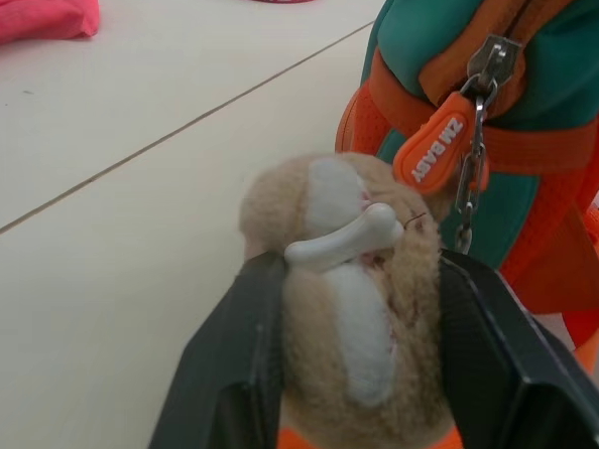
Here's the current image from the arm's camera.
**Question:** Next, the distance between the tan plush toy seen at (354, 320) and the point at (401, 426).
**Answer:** 2.2 centimetres.

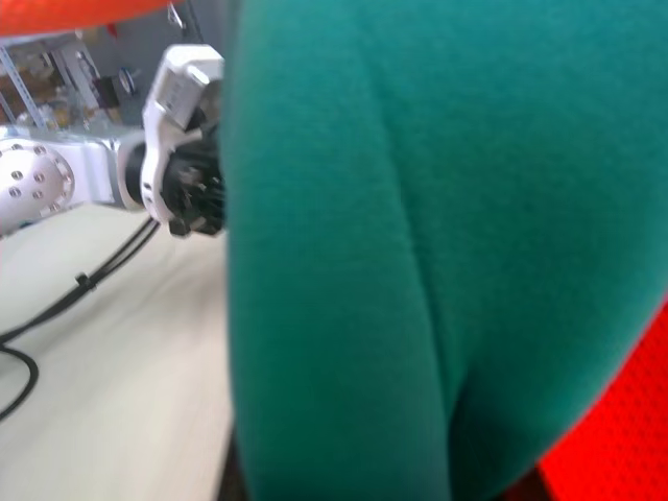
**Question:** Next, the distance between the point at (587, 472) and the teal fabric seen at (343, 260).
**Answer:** 9.0 centimetres.

